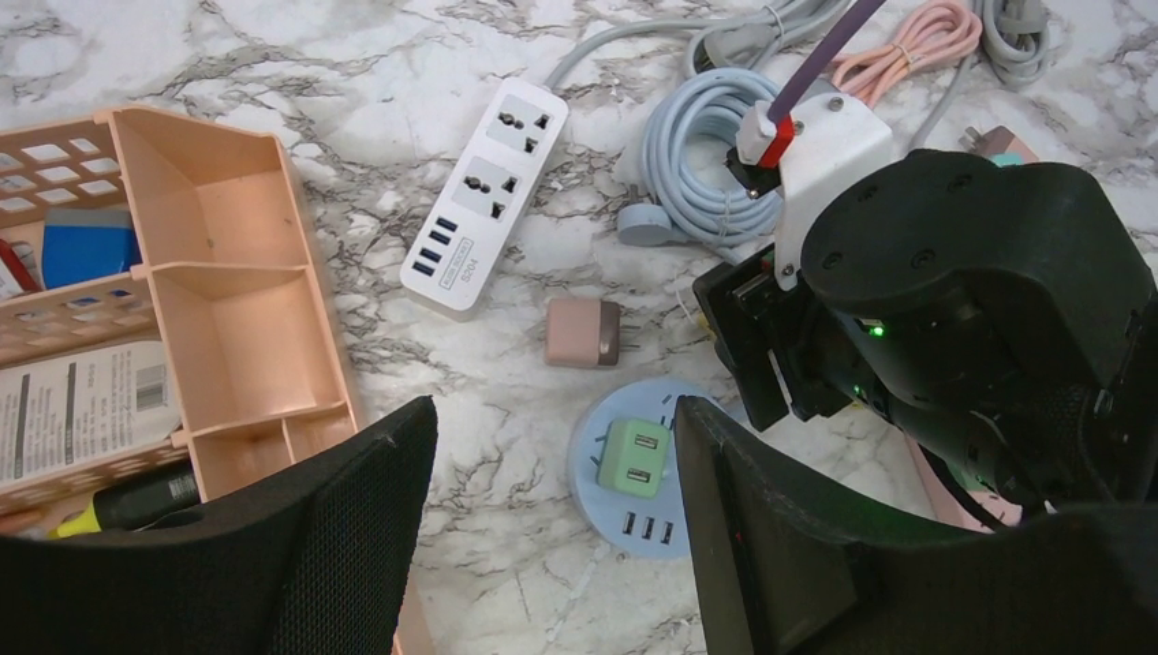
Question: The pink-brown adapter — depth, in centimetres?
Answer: Estimated at 36.6 centimeters.

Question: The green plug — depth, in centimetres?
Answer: Estimated at 31.0 centimeters.

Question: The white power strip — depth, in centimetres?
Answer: Estimated at 36.9 centimeters.

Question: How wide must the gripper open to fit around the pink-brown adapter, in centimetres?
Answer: Just about 4.5 centimeters.

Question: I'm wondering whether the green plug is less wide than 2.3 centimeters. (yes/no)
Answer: no

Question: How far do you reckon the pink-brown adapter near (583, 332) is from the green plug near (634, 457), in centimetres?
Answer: About 9.0 centimeters apart.

